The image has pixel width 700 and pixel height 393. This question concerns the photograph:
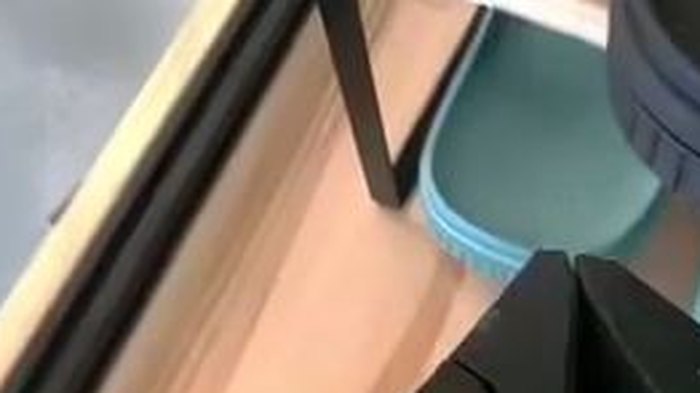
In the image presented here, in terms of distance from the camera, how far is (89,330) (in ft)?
0.963

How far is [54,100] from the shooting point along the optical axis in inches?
57.40

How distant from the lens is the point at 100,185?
320 mm

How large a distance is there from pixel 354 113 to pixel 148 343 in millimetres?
108

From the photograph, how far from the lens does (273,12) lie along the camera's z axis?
0.336m

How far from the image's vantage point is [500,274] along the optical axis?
0.911 ft

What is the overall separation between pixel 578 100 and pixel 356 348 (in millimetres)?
114

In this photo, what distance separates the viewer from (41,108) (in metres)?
1.454

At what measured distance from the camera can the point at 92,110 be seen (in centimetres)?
143.6

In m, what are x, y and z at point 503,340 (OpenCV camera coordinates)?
(0.014, 0.013, 0.078)

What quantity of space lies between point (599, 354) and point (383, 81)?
0.254m

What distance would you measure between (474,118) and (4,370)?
0.548 feet

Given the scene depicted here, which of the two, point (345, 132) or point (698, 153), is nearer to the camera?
point (698, 153)

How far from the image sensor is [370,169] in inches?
11.39

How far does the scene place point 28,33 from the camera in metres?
1.525

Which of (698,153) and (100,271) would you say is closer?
(698,153)

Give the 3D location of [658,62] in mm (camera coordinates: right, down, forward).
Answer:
(51, -22, 137)

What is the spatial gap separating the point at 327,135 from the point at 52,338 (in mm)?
111

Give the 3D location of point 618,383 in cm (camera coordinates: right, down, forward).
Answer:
(2.5, 1.8, 7.9)

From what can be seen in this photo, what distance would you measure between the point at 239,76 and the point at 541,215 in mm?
123
